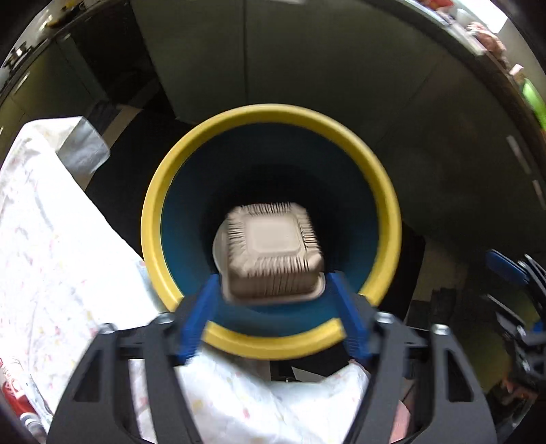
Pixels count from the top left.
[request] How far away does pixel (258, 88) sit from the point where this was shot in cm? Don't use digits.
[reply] Fifty-three centimetres.
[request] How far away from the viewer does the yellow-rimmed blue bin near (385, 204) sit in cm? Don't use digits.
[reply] Nineteen centimetres.
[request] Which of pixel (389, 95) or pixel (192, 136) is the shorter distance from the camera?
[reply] Pixel (192, 136).
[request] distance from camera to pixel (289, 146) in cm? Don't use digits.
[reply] Twenty-five centimetres.
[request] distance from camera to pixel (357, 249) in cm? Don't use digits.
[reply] Twenty-two centimetres.
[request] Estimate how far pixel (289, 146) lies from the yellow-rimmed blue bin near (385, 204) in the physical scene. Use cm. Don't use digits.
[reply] Thirteen centimetres.
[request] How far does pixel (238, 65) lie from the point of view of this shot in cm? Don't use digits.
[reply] Forty-seven centimetres.
